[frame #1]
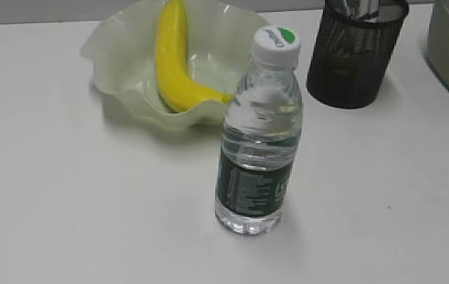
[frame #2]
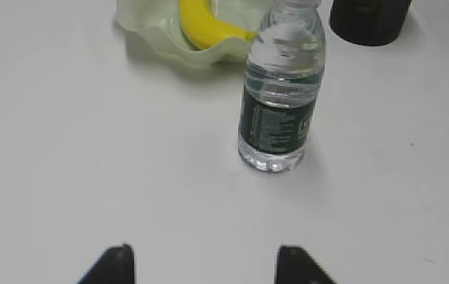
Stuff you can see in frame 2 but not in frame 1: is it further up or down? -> down
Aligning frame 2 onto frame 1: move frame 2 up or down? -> down
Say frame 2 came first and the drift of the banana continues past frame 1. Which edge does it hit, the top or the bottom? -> the bottom
